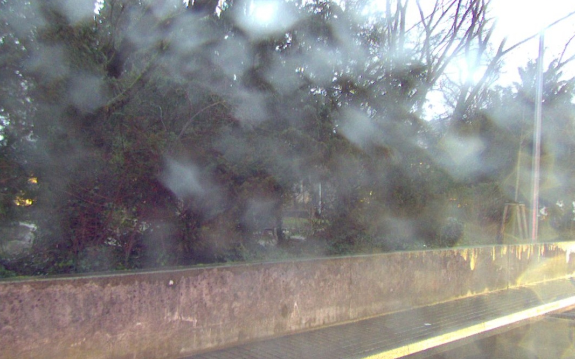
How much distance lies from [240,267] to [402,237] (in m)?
4.33

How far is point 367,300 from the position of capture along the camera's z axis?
7.21 metres

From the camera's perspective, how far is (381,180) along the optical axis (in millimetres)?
10015

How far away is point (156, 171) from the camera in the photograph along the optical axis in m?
6.18

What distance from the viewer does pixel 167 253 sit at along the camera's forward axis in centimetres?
682

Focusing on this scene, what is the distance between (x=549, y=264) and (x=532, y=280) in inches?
39.6

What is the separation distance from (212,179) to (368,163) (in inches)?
154

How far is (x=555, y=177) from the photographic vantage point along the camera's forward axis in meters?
20.2

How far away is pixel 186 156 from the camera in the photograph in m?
7.48

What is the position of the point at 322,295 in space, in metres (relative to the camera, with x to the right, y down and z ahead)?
(0.41, 1.34, 6.48)

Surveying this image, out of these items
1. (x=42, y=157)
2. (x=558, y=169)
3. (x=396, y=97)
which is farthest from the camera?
(x=558, y=169)

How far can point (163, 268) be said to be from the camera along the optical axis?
6.63 meters

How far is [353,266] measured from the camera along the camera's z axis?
6.99 m

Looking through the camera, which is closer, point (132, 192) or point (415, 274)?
point (132, 192)

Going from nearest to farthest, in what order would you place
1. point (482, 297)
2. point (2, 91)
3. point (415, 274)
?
point (2, 91)
point (415, 274)
point (482, 297)

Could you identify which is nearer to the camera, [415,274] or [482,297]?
[415,274]

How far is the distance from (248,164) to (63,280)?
2786mm

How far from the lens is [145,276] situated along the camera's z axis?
6.65m

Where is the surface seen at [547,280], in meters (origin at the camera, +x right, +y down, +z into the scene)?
(5.38, 2.07, 12.03)

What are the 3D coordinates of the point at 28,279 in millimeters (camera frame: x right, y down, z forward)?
(-3271, 1205, 6329)

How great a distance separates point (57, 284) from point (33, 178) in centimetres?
135

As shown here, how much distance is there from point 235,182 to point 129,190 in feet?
4.53

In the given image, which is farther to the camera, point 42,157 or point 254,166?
point 254,166
